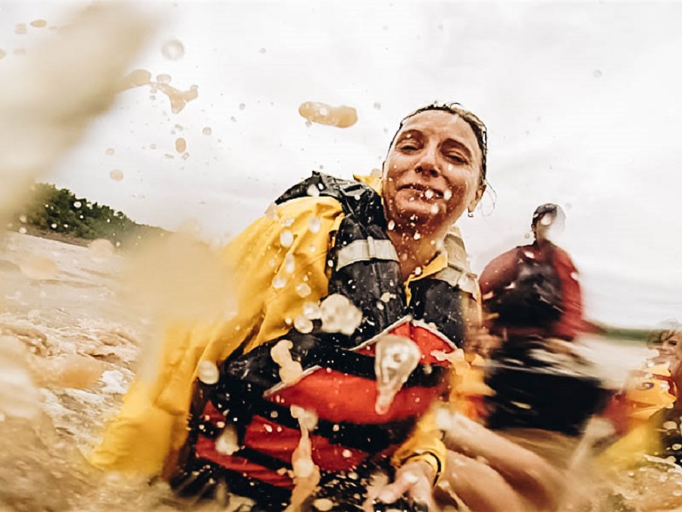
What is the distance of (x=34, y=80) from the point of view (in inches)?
36.2

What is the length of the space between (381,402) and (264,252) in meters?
0.31

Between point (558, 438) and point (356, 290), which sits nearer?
point (356, 290)

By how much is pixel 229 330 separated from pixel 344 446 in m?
0.28

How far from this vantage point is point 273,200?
0.92 meters

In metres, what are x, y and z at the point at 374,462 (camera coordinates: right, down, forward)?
(0.06, 0.35, 0.91)

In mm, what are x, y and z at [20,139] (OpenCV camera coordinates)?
(-552, -201, 914)

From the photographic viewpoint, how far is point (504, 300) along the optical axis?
3.23ft

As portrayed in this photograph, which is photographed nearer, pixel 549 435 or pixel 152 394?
pixel 152 394

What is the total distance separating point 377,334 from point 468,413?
29cm

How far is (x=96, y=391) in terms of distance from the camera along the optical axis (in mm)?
951

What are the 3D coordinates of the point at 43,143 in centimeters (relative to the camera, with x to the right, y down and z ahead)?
(-52, -20, 93)

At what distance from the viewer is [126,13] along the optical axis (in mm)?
985

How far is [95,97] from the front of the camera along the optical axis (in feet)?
3.10

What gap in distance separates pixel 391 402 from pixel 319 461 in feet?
0.54

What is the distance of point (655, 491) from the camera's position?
3.89 feet

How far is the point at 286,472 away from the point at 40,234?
589 millimetres

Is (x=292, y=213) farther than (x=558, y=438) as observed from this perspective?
No

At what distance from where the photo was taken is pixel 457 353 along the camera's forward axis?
93cm

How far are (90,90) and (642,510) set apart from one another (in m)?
1.42

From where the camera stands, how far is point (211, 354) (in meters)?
0.85
